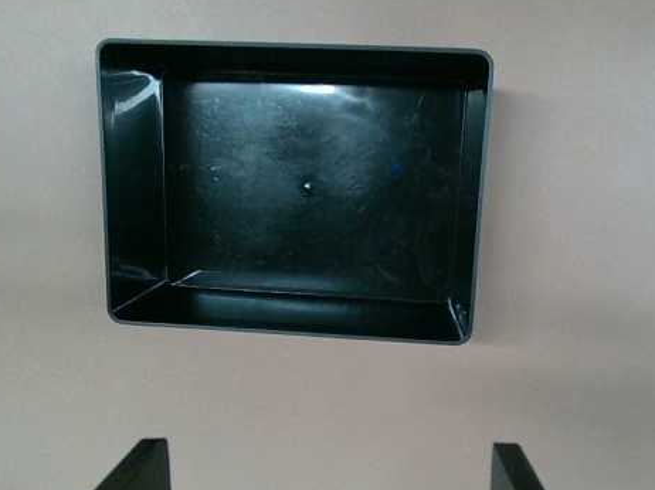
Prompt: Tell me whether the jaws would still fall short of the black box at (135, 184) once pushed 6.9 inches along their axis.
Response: Yep

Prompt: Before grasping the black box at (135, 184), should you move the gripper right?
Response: Nope

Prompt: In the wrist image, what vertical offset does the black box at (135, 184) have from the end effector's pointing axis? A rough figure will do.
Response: 3 inches up

